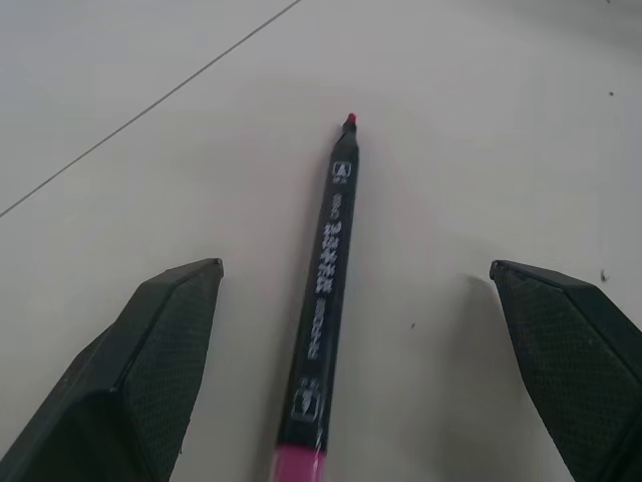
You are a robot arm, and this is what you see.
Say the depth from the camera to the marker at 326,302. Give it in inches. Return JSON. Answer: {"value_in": 3.7}
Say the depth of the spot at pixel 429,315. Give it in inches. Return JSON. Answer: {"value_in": 4.2}
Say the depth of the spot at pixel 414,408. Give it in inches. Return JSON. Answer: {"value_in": 3.7}
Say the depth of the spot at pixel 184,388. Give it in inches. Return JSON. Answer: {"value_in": 2.9}
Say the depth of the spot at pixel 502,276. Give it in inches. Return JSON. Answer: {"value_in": 3.7}
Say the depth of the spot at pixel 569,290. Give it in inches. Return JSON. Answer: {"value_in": 2.8}
